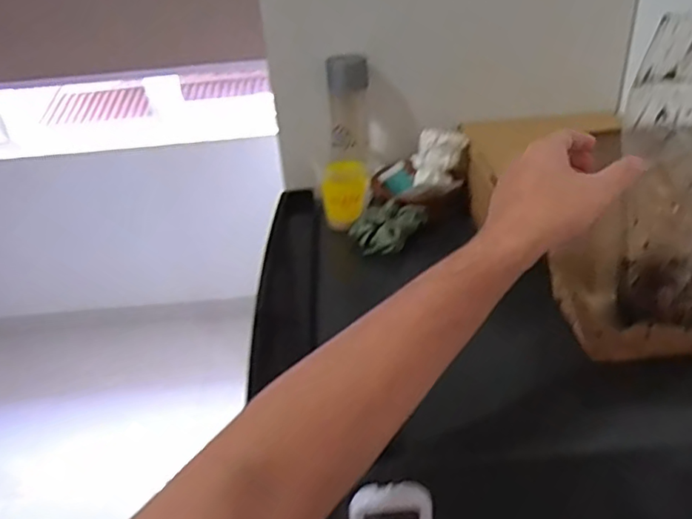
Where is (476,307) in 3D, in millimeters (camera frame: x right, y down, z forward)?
(92, 34, 411)

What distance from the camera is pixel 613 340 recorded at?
0.54 meters

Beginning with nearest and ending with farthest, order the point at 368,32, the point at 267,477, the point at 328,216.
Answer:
the point at 267,477, the point at 328,216, the point at 368,32

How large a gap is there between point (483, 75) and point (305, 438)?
0.84m

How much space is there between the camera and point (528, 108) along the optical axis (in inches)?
41.02

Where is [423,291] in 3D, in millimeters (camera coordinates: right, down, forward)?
(53, 22, 399)

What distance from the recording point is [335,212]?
0.82 m

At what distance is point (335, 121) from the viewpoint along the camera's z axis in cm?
82.5

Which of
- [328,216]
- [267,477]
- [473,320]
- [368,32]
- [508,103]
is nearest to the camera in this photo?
[267,477]

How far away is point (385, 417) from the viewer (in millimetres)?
376

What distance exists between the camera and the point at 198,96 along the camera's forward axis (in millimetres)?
2219

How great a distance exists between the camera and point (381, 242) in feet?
2.49

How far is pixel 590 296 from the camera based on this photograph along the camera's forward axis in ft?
2.16

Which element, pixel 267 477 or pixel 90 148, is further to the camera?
pixel 90 148

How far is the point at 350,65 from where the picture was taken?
2.612 feet

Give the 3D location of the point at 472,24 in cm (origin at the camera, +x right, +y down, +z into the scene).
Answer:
(20.9, -39.0, 96.0)

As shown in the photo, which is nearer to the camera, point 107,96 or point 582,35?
point 582,35

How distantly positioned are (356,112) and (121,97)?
78.23 inches

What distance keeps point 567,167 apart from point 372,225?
0.36 meters

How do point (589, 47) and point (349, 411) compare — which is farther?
point (589, 47)

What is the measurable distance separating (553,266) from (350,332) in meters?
0.33

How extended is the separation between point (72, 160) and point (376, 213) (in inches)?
87.89

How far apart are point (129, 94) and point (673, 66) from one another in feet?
7.86
